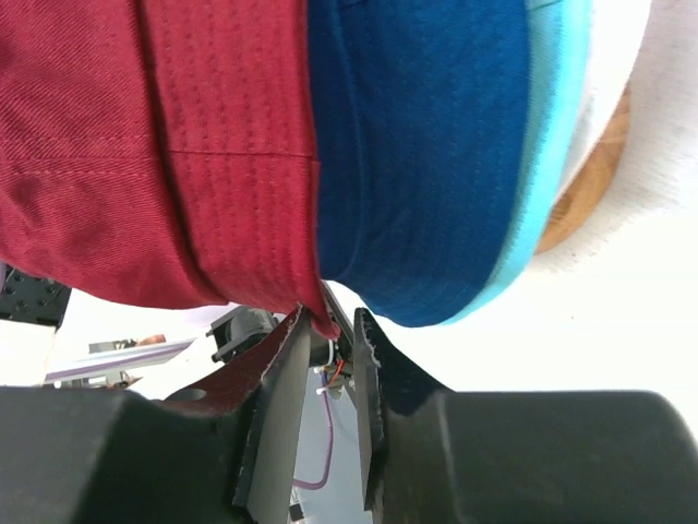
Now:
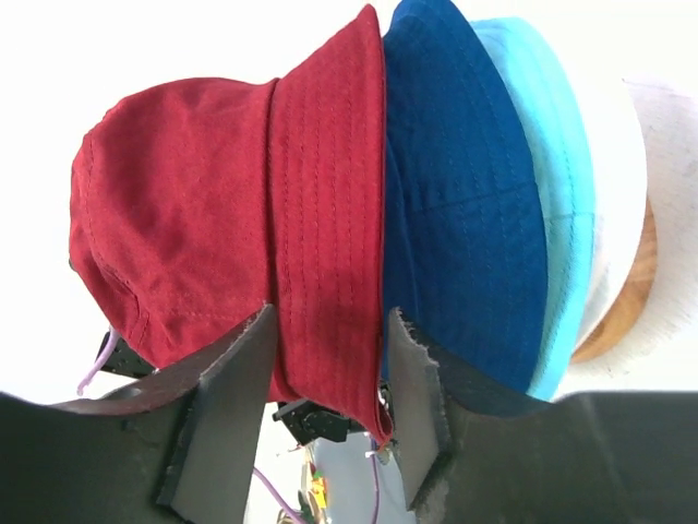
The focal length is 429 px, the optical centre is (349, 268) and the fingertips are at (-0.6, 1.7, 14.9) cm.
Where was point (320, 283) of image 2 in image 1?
[221, 97]
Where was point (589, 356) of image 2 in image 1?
[551, 242]
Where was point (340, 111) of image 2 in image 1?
out of view
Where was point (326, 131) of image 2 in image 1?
out of view
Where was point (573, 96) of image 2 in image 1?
out of view
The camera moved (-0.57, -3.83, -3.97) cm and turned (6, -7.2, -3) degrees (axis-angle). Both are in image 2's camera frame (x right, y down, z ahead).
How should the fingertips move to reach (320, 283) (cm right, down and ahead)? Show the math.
In image 1: (221, 97)
Lens distortion: small
Corrected for the turn = (221, 97) rotated by (-6, 7.2, 3) degrees = (289, 146)
Shift in y = 146 - 283 = -137 px
Pixels from centre = 146 - 268 = -122 px
Depth = (focal length * move down - pixels from centre * move ahead) / shift = (429 * (-3.83) - (-122) * (-3.97)) / (-137) = (-1643.07 - 484.34) / (-137) = -2127.41 / (-137) = 15.5 cm
Right of the camera = (x - centre x) * depth / focal length = (320 - 349) * 15.5 / 429 = -1.0 cm
Down from the camera = (y - centre y) * depth / focal length = (283 - 268) * 15.5 / 429 = 0.5 cm
Offset = (right, down, depth) - fingertips = (-1.0, 0.5, 15.5) - (-0.6, 1.7, 14.9) = (-0.4, -1.2, 0.6) cm
If I closed now, would that point be between the fingertips? maybe
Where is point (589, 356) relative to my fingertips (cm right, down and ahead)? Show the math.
In image 1: (551, 242)
Lens distortion: small
Corrected for the turn = (551, 242) rotated by (-6, 7.2, 3) degrees = (621, 300)
Shift in y = 300 - 356 = -56 px
Pixels from centre = 300 - 268 = 32 px
Depth = (focal length * move down - pixels from centre * move ahead) / shift = (429 * (-3.83) - 32 * (-3.97)) / (-56) = (-1643.07 - (-127.04)) / (-56) = -1516.03 / (-56) = 27.1 cm
Right of the camera: about 15.4 cm
Down from the camera: about 5.6 cm
Offset = (right, down, depth) - fingertips = (15.4, 5.6, 27.1) - (-0.6, 1.7, 14.9) = (16.0, 3.9, 12.2) cm
If I closed now, would that point be between the fingertips? no
